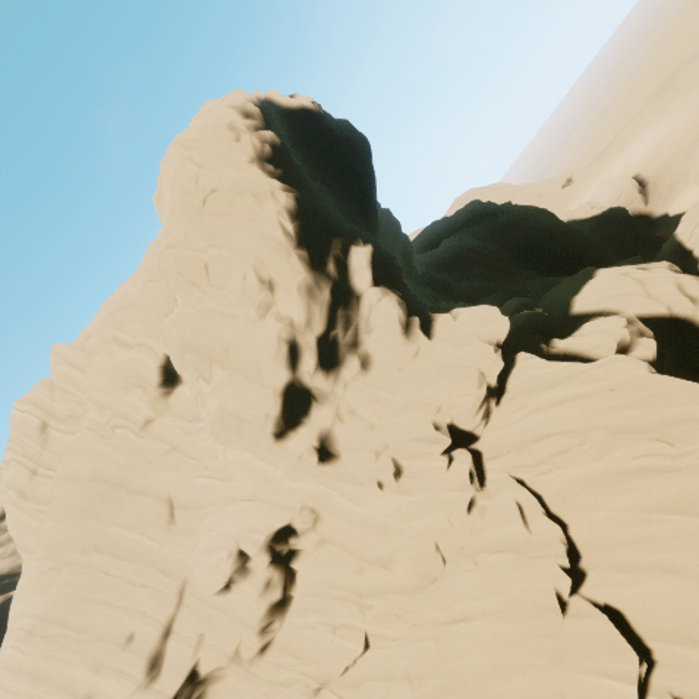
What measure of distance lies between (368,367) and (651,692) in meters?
15.2

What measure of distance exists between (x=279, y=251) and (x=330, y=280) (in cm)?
269

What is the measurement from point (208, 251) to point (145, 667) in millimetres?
20430

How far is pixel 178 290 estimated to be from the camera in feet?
78.0

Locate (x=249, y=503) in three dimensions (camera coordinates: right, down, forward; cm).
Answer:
(-474, 736, 2260)

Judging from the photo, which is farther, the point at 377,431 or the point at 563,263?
the point at 563,263

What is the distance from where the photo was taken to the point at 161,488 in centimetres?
2727

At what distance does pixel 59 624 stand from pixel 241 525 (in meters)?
12.2

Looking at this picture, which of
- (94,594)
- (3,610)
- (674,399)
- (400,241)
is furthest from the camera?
(3,610)

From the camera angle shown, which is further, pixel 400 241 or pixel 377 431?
pixel 400 241

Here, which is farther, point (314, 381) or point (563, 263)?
point (563, 263)

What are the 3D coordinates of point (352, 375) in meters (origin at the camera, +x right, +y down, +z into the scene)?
(0.17, 1.26, 22.43)

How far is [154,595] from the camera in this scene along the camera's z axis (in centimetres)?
2392

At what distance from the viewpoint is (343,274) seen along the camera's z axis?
883 inches

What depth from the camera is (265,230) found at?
21.1 meters

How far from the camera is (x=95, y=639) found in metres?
23.9

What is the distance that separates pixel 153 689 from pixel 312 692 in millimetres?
7986

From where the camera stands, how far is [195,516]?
84.1 feet

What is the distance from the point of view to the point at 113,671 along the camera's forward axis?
2301cm

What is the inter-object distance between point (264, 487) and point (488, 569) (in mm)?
10767

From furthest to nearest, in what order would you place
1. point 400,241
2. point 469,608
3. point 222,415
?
point 400,241 → point 222,415 → point 469,608

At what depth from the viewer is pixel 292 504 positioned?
69.8 feet

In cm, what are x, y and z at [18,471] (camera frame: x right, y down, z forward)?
(-2300, 847, 3367)
